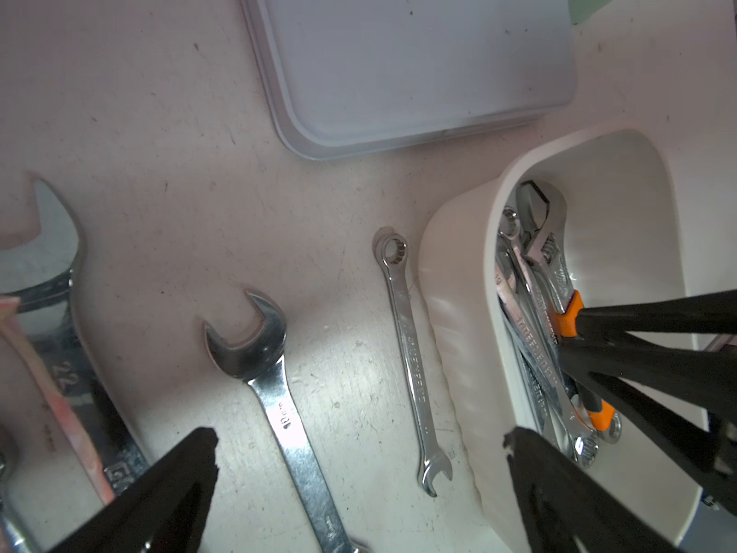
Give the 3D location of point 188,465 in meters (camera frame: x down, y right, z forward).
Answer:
(0.047, -0.048, 0.081)

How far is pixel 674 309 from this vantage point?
144 millimetres

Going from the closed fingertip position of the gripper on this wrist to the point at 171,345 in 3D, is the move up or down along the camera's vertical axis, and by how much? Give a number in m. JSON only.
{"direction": "up", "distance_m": 0.022}

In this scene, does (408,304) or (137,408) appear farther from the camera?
(408,304)

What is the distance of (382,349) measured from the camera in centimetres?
17.5

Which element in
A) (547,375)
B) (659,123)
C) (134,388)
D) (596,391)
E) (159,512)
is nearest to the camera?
(159,512)

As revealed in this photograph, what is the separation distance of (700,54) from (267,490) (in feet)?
1.817

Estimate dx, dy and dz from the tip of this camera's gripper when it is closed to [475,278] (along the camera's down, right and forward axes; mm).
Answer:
(-49, 47, 34)

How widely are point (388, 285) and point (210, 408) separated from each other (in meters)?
0.103

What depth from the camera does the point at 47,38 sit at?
109 mm

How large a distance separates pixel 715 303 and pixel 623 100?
0.744ft

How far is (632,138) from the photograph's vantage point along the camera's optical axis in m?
0.175

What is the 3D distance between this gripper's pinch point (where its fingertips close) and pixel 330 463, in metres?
0.081

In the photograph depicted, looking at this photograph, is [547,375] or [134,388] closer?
[134,388]

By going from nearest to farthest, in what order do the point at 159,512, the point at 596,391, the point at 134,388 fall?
the point at 159,512, the point at 134,388, the point at 596,391

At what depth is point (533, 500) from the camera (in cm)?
8.5

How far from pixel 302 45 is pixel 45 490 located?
18.9 cm

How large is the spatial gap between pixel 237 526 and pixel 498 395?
0.133 meters

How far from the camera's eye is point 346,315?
0.541ft

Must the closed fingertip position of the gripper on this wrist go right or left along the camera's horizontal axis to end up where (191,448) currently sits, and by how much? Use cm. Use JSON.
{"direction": "left", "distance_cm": 4.6}

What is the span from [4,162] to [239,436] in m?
0.133

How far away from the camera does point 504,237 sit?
0.214m

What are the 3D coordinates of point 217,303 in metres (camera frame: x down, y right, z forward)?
(0.011, -0.068, 0.137)

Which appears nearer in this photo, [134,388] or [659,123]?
[134,388]

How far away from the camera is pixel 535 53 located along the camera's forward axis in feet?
0.612

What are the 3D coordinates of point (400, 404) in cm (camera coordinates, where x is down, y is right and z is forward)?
(7.0, 1.8, 18.1)

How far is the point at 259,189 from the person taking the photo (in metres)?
0.143
